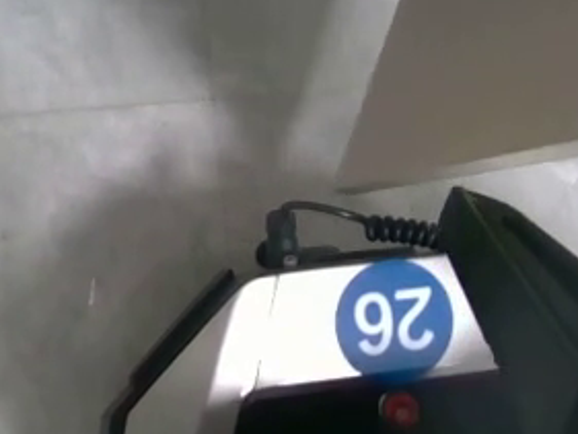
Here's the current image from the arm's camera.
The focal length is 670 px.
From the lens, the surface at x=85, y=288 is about 71.9 cm away.
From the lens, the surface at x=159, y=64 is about 76.5 cm away.
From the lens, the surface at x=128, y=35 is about 75.8 cm away.
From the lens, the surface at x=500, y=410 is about 58.3 cm away.
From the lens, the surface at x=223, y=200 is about 77.3 cm away.
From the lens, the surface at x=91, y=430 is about 70.4 cm away.
